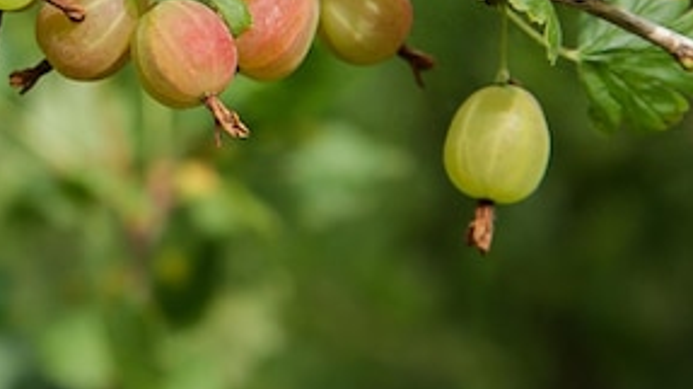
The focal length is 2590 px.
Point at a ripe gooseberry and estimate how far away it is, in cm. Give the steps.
Pixel: (496, 153)
Edges: (479, 250), (510, 83)
Size in the image = sqrt((510 - 479)**2 + (250 - 83)**2) = 170 px
True size ~ 2.7 cm
Distance from the camera = focal length * true size / size in the image = 2590 * 2.7 / 170 = 41.1 cm
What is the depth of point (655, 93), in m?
0.424
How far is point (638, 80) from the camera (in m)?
0.426
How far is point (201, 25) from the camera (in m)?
0.407
